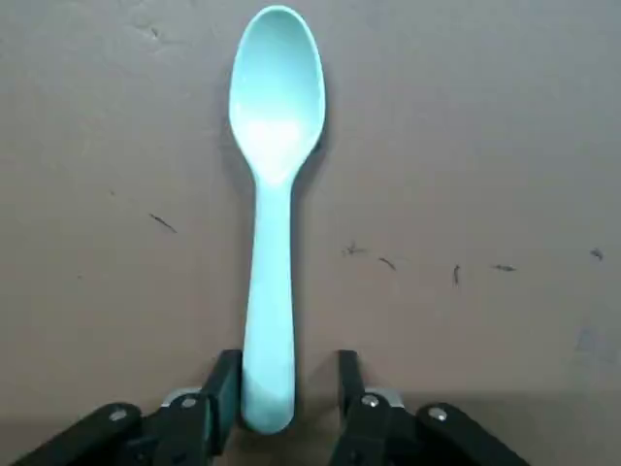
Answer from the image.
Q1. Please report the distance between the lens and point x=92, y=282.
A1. around 0.147 m

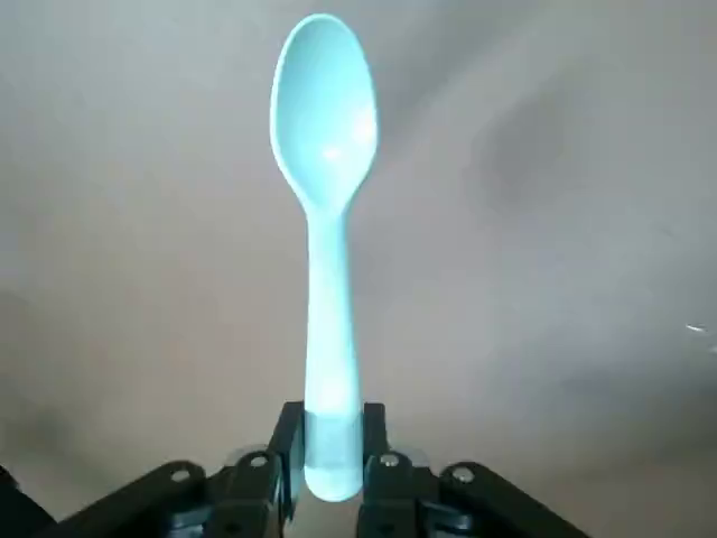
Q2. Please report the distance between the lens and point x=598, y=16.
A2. around 0.172 m

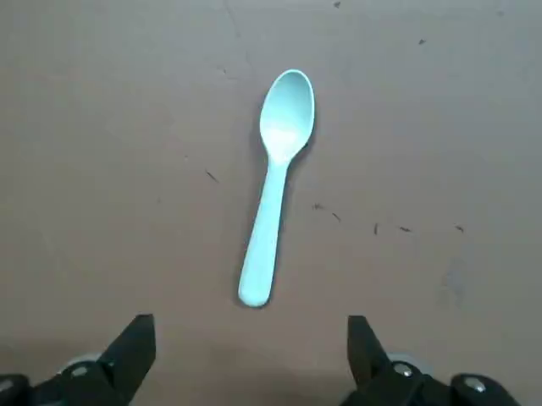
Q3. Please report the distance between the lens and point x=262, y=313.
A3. around 0.236 m

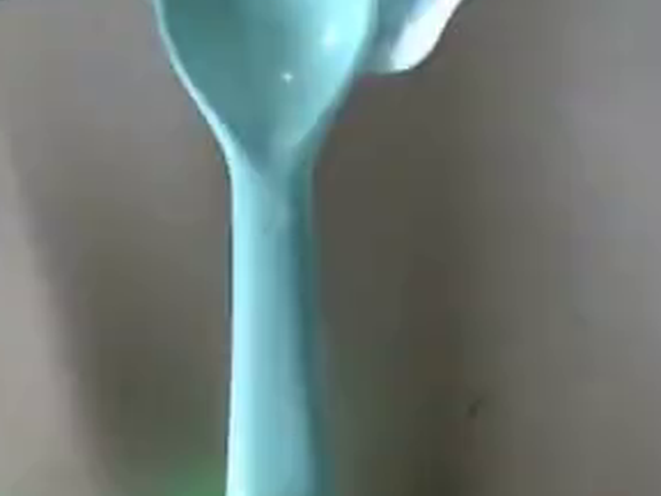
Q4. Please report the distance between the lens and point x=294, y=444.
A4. around 0.142 m

